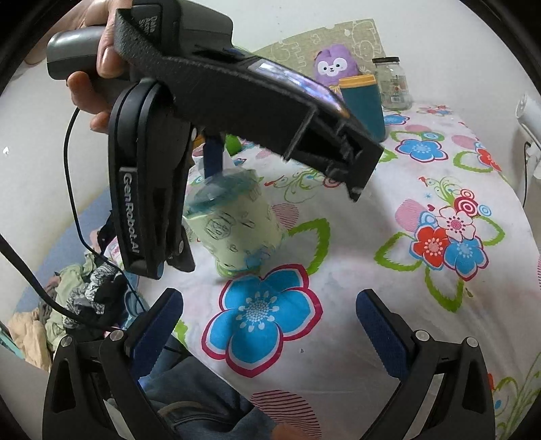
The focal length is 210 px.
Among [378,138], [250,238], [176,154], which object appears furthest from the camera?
[378,138]

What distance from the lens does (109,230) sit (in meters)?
0.958

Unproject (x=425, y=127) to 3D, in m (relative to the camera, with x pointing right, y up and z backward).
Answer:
(0.287, 0.191, -0.266)

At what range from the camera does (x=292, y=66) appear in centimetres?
54.1

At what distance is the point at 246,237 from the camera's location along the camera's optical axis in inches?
5.94

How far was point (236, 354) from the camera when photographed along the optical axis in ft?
0.396

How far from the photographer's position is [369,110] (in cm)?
24.1

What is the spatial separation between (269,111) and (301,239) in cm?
13.4

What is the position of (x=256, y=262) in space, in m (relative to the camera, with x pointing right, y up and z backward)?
(-0.010, -0.025, -0.165)

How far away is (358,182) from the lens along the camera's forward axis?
3.11 inches

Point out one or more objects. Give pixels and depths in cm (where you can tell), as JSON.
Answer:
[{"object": "glass jar", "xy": [392, 85]}, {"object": "purple plush", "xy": [335, 66], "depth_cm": 42.3}, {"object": "teal tumbler", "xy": [363, 105], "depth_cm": 23.9}, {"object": "cup", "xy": [237, 230], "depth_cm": 14.6}]

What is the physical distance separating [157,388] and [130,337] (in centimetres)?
30.0

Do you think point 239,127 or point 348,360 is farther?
point 348,360

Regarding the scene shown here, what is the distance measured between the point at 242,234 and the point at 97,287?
0.911 metres

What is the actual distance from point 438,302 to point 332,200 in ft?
0.473

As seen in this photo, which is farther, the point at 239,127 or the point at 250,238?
the point at 250,238

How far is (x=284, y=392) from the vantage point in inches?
3.60

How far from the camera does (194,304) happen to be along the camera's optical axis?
0.169 m
